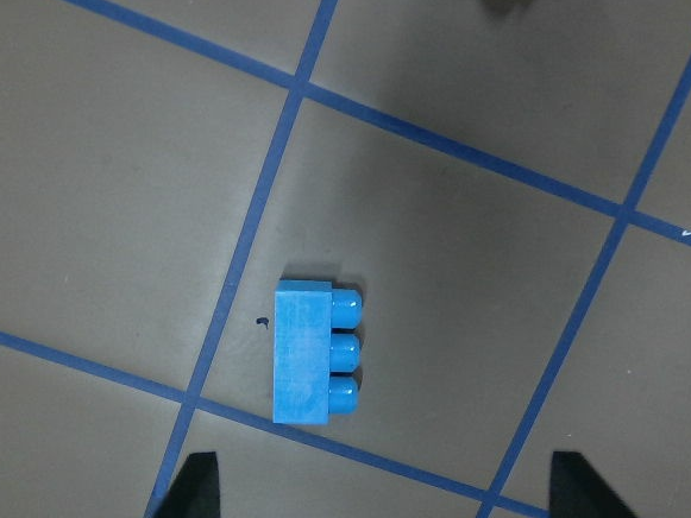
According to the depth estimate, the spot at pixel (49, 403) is 40.1 centimetres from the camera.
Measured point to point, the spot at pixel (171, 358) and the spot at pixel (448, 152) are 24.3 centimetres apart.
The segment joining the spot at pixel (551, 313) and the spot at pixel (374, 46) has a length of 22.3 centimetres.
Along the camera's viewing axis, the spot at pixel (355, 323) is 36.9 centimetres out.
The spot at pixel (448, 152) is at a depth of 37.4 centimetres.
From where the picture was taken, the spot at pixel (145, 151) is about 36.8 centimetres away.
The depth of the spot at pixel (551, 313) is 39.8 centimetres.
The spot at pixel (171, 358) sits 39.7 centimetres from the camera.
